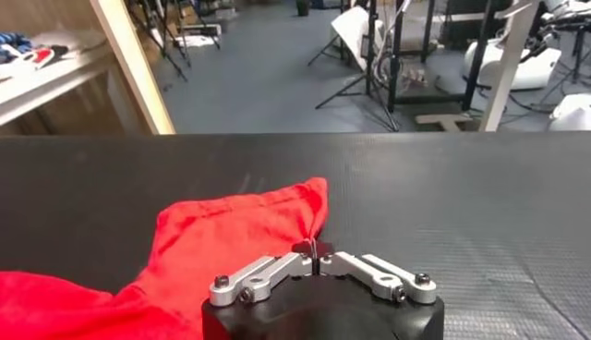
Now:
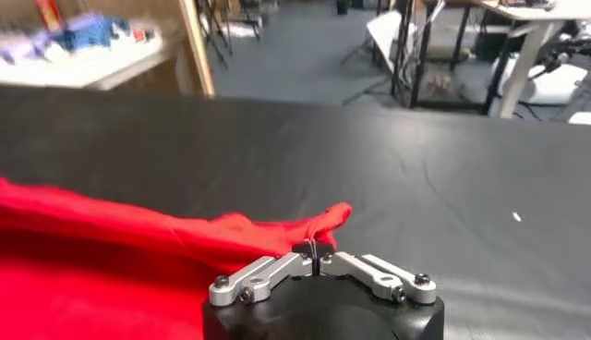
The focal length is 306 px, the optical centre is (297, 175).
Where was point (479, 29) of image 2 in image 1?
[444, 18]
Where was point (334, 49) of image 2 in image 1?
[300, 51]
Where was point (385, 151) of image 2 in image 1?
[427, 222]
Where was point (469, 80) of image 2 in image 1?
[443, 71]
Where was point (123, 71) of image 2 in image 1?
[18, 102]
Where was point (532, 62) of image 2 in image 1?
[523, 47]
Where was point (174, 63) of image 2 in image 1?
[106, 81]
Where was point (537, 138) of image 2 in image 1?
out of view
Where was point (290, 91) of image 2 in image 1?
[257, 101]
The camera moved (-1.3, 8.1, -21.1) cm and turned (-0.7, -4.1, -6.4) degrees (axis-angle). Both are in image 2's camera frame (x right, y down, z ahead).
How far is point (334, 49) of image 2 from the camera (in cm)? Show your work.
Match in image 1: (300, 51)
Lens distortion: small
With the camera's turn undone = (300, 51) rotated by (0.7, 4.1, 6.4) degrees = (336, 48)
Shift in x = 336 - 334 = 2 px, too small to triangulate
Estimated depth ≈ 357.9 cm
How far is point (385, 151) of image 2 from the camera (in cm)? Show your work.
Match in image 1: (427, 222)
Lens distortion: small
With the camera's turn undone = (427, 222) rotated by (0.7, 4.1, 6.4) degrees = (447, 236)
Shift in y = 236 - 151 = 85 px
Pixels from centre = 236 - 175 = 61 px
Depth = (focal length × move down - pixels from centre × move ahead) / shift = (306 × 8.1 - 61 × (-21.1)) / 85 = (2478.6 - (-1287.1)) / 85 = 3765.7 / 85 = 44.3 cm
